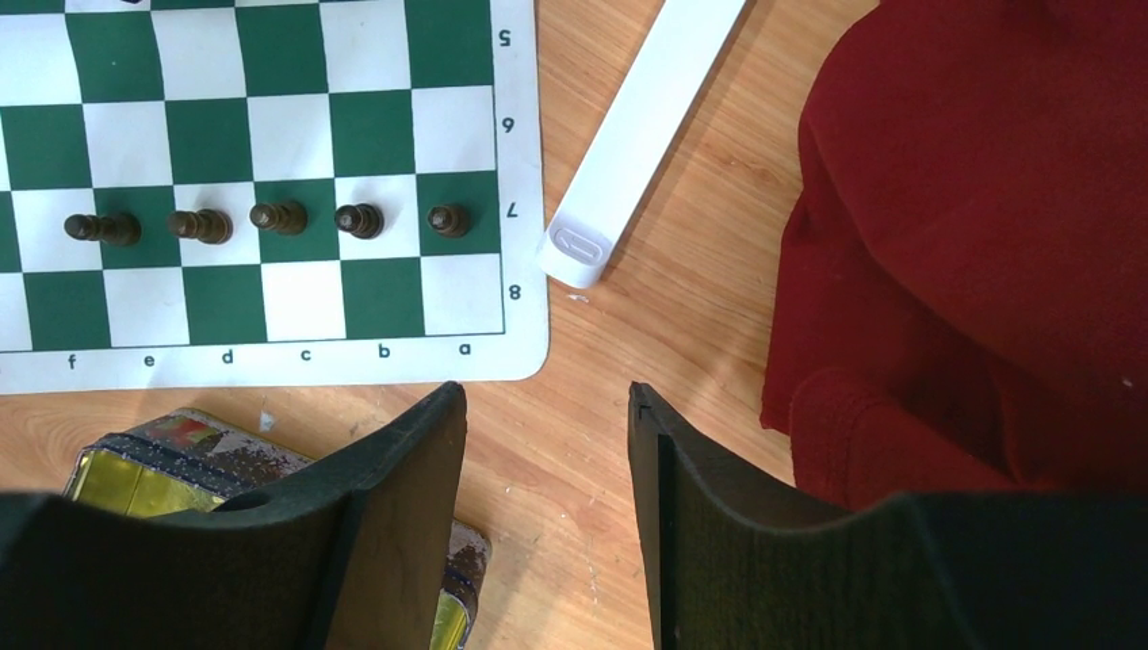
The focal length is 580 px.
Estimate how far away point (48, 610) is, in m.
0.035
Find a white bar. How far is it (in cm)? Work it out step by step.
Pixel: (636, 136)
Edge pixels: (605, 115), (671, 149)
Apparent size = sqrt((671 - 605)^2 + (149 - 115)^2) = 74 px
Physical size ≈ 3.1 cm
Distance from the camera = focal length * physical size / apparent size = 580 * 3.1 / 74 = 24.3 cm
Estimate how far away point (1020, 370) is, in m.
0.189
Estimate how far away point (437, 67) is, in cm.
25.5
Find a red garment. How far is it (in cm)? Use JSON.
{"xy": [975, 245], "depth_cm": 14.8}
